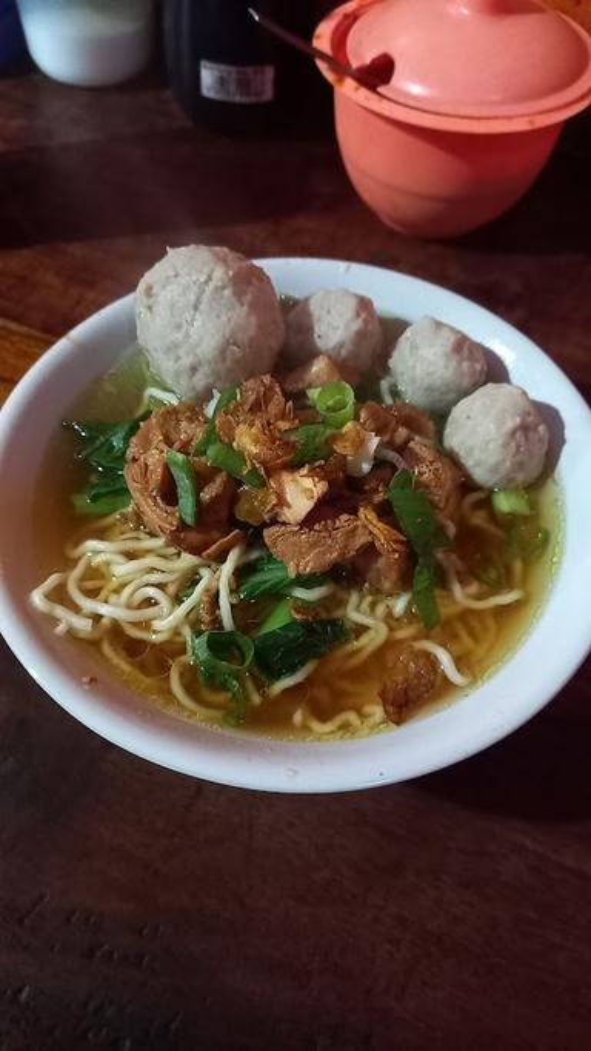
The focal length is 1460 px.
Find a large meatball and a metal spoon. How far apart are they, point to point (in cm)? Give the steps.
Large meatball: at (208, 319), depth ≈ 50.3 cm
Metal spoon: at (354, 73), depth ≈ 56.8 cm
Difference in the image plane ≈ 11.8 cm
Depth difference = 56.8 - 50.3 = 6.5 cm
Distance = sqrt(difference in the image plane^2 + depth difference^2) = sqrt(11.8^2 + 6.5^2) = 13.5 cm
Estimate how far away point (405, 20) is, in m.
0.572
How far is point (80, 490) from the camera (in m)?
0.534
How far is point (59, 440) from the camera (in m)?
0.534
